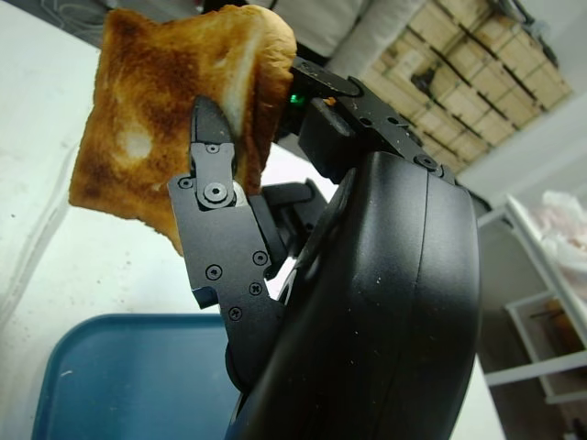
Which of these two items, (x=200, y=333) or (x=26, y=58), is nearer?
(x=200, y=333)

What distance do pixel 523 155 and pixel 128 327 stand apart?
3.74 m

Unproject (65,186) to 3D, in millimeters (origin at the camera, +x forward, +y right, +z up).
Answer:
(251, -201, 26)

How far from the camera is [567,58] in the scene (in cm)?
244.6

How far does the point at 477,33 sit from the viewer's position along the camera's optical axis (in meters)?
2.14

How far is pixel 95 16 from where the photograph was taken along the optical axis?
166.2 cm

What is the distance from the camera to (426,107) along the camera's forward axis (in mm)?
2502

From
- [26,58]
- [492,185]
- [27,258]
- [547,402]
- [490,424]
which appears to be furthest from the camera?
[492,185]

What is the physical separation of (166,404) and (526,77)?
340.0 centimetres

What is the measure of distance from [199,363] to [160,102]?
8.04 inches

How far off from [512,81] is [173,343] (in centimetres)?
327.8

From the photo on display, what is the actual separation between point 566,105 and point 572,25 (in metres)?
0.71

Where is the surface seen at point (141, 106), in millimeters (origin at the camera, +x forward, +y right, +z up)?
(108, -56, 43)

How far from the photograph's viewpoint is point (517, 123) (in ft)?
8.67

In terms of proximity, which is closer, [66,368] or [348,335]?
[348,335]

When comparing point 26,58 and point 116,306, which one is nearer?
point 116,306

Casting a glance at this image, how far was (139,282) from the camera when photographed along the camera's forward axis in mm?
240

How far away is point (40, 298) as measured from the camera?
0.20 meters

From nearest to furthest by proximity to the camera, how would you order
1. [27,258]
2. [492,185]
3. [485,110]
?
[27,258] → [485,110] → [492,185]

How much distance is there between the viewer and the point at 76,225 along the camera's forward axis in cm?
23.8

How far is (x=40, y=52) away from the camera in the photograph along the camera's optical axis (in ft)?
1.05

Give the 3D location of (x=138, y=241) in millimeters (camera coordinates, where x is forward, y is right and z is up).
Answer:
(259, -137, -25)

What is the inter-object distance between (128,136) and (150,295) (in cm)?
17.1
